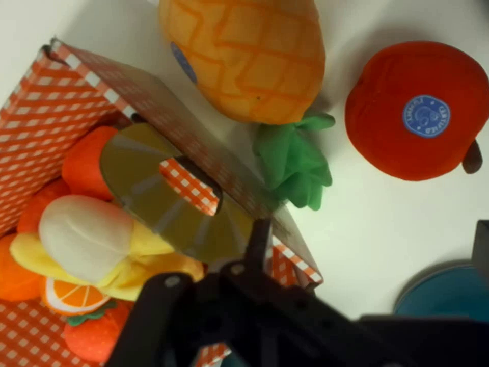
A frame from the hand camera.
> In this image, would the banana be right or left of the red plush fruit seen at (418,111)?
Left
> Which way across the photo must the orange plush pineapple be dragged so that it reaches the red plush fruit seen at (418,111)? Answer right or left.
Right
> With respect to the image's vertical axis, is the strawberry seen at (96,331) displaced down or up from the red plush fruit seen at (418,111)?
Down
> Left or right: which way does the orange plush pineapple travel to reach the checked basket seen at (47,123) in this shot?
Left
